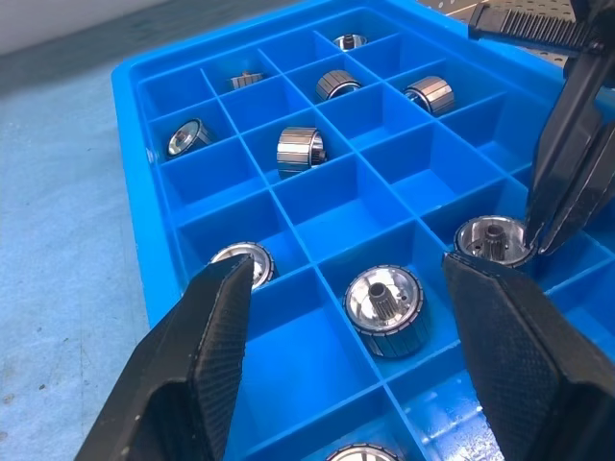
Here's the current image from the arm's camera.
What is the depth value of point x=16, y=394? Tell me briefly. About 181 mm.
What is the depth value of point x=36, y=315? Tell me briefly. About 211 mm.
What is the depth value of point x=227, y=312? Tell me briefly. About 78 mm.
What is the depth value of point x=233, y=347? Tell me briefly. About 82 mm.
